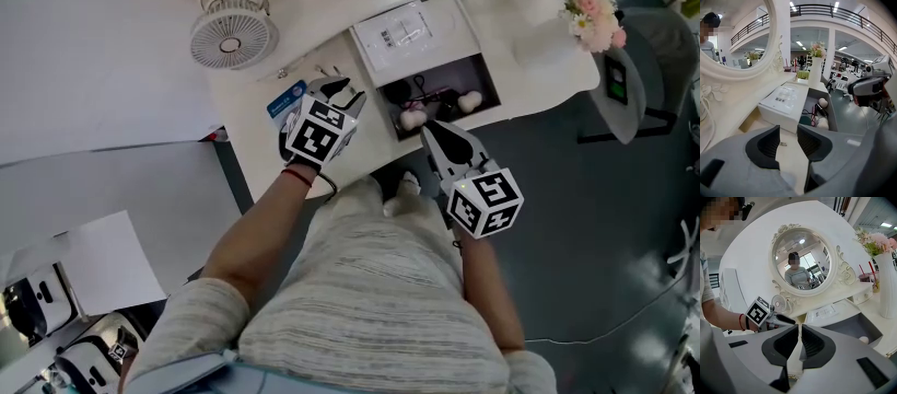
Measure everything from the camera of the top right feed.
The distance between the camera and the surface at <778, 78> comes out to 38.2 cm.
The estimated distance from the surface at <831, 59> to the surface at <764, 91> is 267.8 cm.
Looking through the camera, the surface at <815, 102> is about 32.9 cm away.
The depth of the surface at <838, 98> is 193.4 cm.
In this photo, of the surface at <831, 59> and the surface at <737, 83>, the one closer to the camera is the surface at <737, 83>.
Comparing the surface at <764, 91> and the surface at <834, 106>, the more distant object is the surface at <834, 106>.
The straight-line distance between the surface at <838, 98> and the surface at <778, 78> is 221.1 cm.
